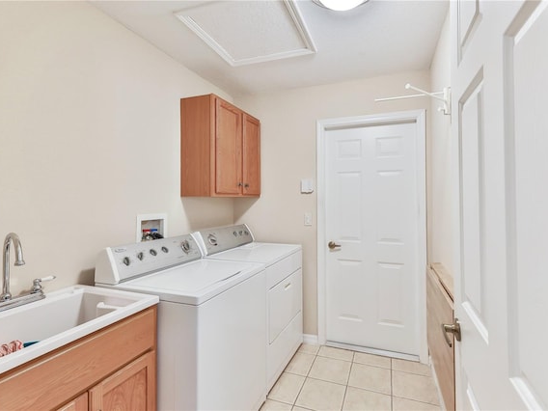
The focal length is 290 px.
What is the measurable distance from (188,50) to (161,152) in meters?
0.78

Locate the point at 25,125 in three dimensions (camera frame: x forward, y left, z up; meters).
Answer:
(1.36, 1.14, 0.37)

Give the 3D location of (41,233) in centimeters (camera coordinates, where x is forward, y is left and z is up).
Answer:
(143, 112, -14)

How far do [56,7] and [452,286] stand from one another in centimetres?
253

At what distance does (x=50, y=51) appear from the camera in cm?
146

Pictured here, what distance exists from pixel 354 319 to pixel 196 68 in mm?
2636

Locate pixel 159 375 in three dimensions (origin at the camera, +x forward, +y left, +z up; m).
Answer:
(1.42, 0.55, -0.82)

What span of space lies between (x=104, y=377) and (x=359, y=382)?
178 centimetres

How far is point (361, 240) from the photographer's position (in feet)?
8.81

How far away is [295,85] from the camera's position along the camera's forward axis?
2.78m

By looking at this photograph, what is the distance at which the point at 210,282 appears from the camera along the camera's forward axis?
156 centimetres

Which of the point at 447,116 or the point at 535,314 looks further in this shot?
the point at 447,116

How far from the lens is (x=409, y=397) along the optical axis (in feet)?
6.52

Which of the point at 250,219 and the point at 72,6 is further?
the point at 250,219

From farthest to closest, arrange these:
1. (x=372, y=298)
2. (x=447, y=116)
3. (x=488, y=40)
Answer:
(x=372, y=298) → (x=447, y=116) → (x=488, y=40)

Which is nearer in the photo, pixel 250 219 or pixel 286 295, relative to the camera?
pixel 286 295

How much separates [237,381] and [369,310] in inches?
58.1

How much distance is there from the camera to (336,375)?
2258 millimetres

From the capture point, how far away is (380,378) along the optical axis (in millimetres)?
2221

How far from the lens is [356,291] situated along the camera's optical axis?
2.70 metres

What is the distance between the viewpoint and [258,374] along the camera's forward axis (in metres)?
1.88

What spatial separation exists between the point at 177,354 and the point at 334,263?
174 centimetres

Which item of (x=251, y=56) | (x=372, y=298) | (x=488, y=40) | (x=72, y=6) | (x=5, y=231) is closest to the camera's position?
(x=488, y=40)
